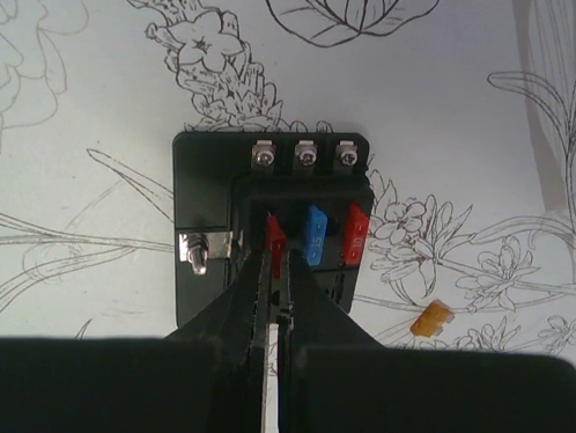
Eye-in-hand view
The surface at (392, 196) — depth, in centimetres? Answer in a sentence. The surface at (392, 196) has a depth from the camera of 18.7 centimetres.
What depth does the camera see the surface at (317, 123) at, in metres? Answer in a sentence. The range from the camera to the surface at (317, 123) is 0.162 metres.
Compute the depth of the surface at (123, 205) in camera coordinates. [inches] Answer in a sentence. The distance between the lens and the surface at (123, 205) is 6.2 inches.
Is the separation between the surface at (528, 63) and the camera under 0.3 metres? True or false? True
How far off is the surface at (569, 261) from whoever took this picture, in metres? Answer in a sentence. From where the picture was taken, the surface at (569, 261) is about 0.236 metres away.
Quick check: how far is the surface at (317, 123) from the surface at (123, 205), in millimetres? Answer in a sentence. The segment joining the surface at (317, 123) and the surface at (123, 205) has a length of 75 millimetres.
